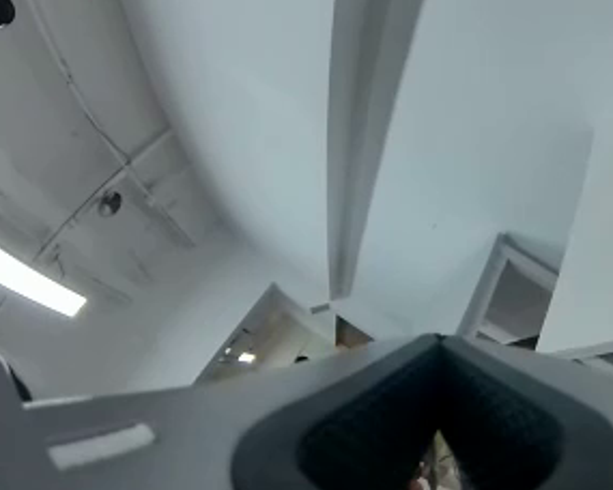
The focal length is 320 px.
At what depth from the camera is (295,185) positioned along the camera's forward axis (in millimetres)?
1667

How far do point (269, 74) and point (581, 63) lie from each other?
988mm

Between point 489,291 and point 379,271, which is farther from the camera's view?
point 379,271

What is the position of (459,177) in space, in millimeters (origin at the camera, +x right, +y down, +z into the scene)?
(507, -225, 1001)

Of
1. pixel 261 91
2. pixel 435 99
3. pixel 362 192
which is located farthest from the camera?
pixel 362 192

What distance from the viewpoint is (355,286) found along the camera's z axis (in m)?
2.89

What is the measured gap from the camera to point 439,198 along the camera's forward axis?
3.828 feet

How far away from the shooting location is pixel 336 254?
231.1 centimetres

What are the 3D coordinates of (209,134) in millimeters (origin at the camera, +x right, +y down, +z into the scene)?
(-641, -672, 2098)

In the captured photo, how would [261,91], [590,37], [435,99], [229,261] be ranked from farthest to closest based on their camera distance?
[229,261] → [261,91] → [435,99] → [590,37]

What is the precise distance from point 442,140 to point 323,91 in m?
0.41

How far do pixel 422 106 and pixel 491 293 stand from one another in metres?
0.65

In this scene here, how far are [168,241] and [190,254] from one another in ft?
0.99

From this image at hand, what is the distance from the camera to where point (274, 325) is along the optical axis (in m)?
5.05

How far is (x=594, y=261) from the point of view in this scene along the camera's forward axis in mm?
338

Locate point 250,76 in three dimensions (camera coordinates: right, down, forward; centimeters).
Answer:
(-24.9, -62.7, 120.2)

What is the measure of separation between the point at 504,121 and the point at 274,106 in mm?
865

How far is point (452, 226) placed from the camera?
124.2cm

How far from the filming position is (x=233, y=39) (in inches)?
43.80

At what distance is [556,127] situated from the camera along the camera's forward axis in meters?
0.60

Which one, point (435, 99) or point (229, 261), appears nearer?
point (435, 99)

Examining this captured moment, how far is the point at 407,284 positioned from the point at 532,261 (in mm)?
1070

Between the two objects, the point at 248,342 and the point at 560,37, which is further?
the point at 248,342
